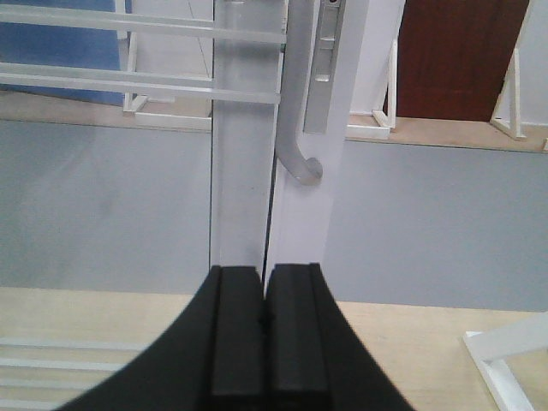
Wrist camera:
**Question:** Need to know if the spot at pixel [364, 226] is further from the camera than the spot at pixel [449, 313]. Answer yes or no.
**Answer:** Yes.

**Question:** Need to know if the spot at pixel [304, 159] is further from the camera than the spot at pixel [439, 233]. Answer yes or no.
**Answer:** No.

**Question:** I want to know how far the spot at pixel [214, 209] is from the camera. Measure in cm.
**Answer:** 55.4 cm.

**Question:** does the spot at pixel [288, 187] sit further than 30 cm away from the lens
Answer yes or no.
**Answer:** Yes.

